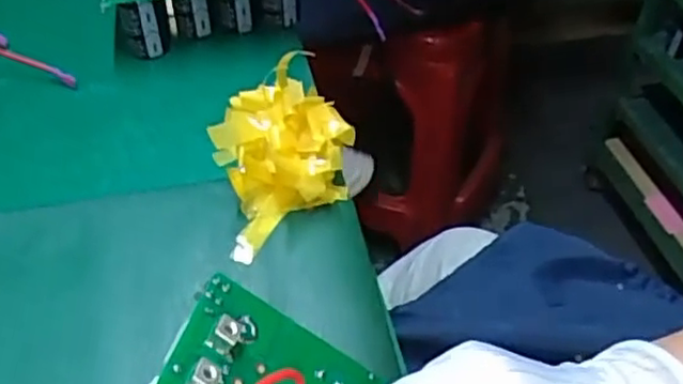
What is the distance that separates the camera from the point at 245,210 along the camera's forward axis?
462 millimetres

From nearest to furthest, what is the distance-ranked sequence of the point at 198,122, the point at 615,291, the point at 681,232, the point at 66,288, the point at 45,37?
the point at 66,288, the point at 198,122, the point at 615,291, the point at 45,37, the point at 681,232

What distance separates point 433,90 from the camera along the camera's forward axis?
3.637 feet

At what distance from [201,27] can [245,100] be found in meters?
0.17

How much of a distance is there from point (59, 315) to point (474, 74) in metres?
0.85

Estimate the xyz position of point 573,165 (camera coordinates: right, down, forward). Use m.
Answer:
(0.466, -0.053, 1.488)

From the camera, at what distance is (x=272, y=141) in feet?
1.47

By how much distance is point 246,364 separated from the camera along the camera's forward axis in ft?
0.98

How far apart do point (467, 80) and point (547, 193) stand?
0.45m

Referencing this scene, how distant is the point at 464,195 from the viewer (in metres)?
1.29

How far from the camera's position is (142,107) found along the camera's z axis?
0.54m

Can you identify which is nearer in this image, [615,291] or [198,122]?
[198,122]

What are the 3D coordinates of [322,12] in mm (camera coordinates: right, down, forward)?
(-25, -229, 940)

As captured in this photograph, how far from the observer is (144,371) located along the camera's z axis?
1.269ft

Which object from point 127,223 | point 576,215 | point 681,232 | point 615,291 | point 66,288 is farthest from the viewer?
point 576,215

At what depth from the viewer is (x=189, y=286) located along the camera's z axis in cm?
43.3

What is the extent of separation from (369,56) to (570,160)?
0.62m

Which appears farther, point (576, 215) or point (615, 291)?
point (576, 215)

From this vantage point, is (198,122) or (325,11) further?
(325,11)

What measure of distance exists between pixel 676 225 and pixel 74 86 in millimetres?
1045

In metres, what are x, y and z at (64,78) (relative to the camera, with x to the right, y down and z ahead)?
(-0.213, -0.087, 0.553)

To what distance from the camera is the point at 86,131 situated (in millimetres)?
536

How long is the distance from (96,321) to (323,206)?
0.15m
